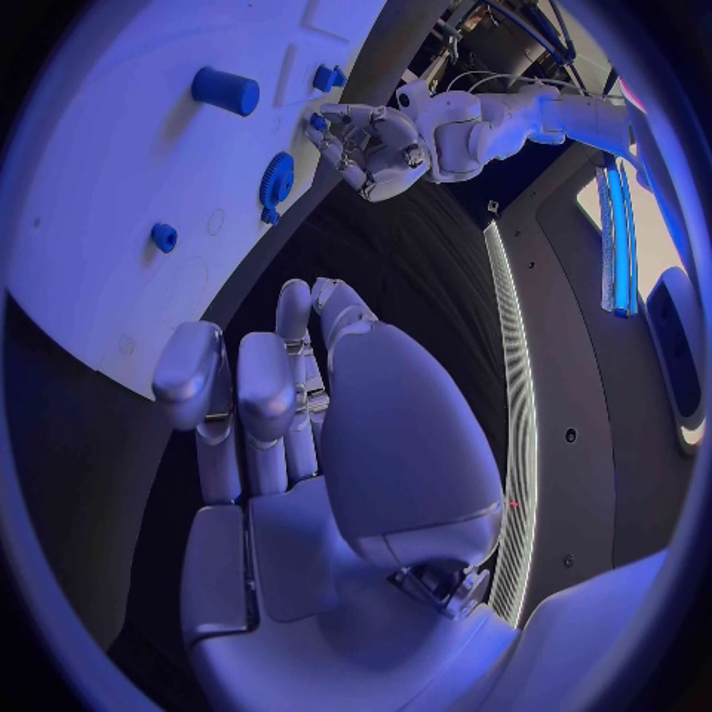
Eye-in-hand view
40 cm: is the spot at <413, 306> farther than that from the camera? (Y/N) Y
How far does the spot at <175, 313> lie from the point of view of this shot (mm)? Maybe 149 mm.
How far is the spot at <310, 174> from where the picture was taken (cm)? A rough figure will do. Looks like 31 cm.
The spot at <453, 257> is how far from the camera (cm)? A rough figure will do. 146 cm or so.
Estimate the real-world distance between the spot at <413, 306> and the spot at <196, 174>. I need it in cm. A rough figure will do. roughly 99 cm
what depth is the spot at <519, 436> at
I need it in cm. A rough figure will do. It's 124 cm away.
